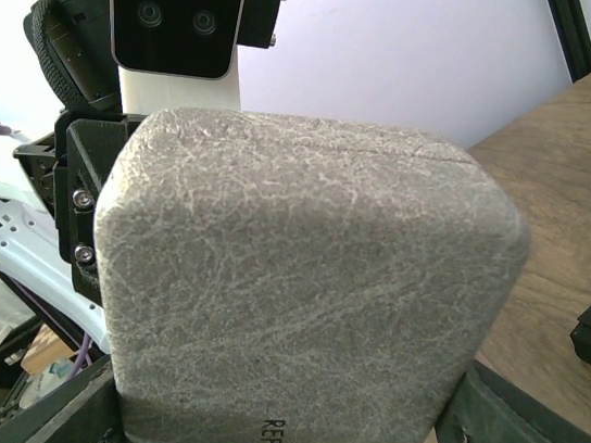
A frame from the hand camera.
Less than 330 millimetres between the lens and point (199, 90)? Yes
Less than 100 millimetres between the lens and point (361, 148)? Yes
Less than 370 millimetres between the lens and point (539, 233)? No
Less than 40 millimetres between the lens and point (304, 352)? No
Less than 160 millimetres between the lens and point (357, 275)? Yes
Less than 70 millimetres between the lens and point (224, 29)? No
